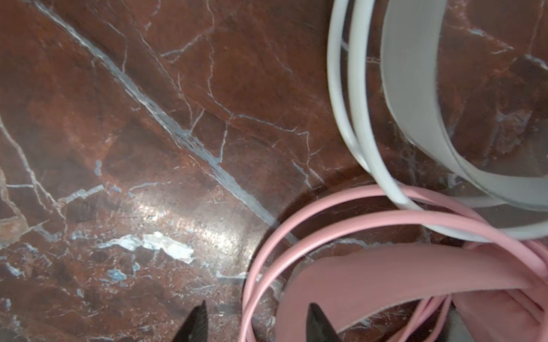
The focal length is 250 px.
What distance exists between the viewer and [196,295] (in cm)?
16.2

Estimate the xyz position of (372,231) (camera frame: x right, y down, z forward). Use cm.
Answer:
(6.4, 3.7, 17.3)

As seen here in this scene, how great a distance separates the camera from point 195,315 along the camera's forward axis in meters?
0.084

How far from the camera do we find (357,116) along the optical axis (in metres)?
0.107

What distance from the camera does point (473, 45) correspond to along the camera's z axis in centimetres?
14.8

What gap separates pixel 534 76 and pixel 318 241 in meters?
0.155

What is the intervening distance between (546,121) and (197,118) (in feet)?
0.698

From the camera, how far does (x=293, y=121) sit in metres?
0.140

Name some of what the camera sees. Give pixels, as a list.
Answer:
- headband (380, 275)

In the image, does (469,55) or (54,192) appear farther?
(469,55)

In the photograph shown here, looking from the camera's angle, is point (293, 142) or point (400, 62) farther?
point (293, 142)

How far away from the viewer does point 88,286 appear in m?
0.145

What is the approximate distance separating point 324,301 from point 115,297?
0.422 ft

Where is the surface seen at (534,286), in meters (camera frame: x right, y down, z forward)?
(0.119, 0.050, 0.126)

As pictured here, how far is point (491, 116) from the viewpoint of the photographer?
0.538 ft

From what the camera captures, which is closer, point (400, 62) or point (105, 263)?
point (400, 62)

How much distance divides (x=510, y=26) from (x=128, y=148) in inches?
8.40

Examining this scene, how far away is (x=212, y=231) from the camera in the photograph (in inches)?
5.92
